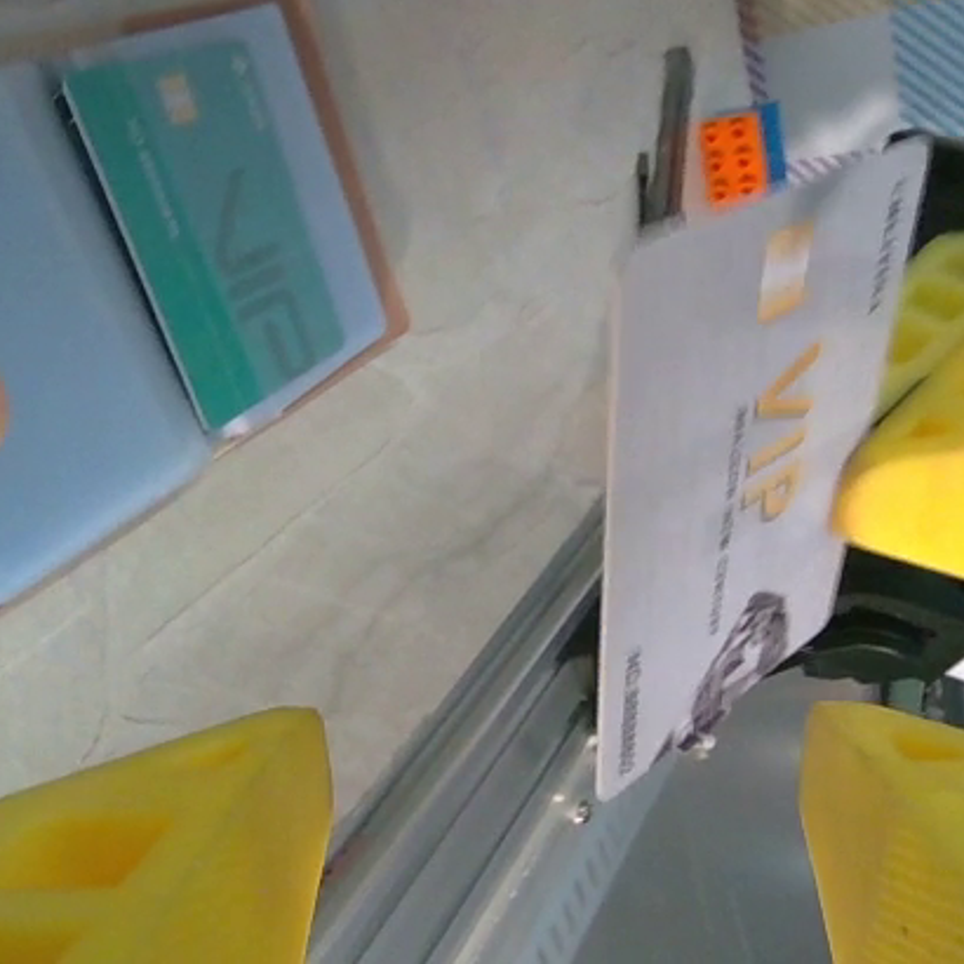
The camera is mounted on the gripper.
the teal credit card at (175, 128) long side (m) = 0.084
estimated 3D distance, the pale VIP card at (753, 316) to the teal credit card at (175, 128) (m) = 0.169
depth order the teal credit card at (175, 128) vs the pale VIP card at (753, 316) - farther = teal credit card
